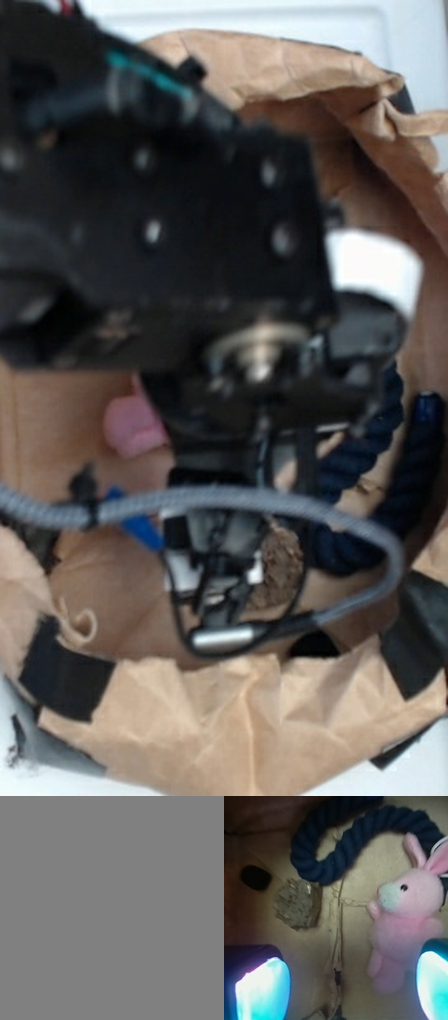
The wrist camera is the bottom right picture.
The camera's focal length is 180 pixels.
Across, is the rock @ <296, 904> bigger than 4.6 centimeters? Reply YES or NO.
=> NO
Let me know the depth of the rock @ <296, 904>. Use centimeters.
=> It's about 11.4 centimeters away.
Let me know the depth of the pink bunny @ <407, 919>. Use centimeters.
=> 10.3 centimeters or so.
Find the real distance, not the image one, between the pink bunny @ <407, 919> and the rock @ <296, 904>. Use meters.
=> Just about 0.070 meters.
